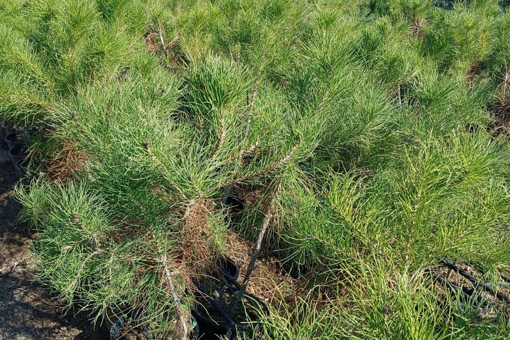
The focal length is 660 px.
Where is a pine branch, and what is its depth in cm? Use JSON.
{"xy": [256, 246], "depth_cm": 137.3}
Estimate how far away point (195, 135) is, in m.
1.303
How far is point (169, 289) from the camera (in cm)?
133.9
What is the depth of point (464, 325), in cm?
93.3
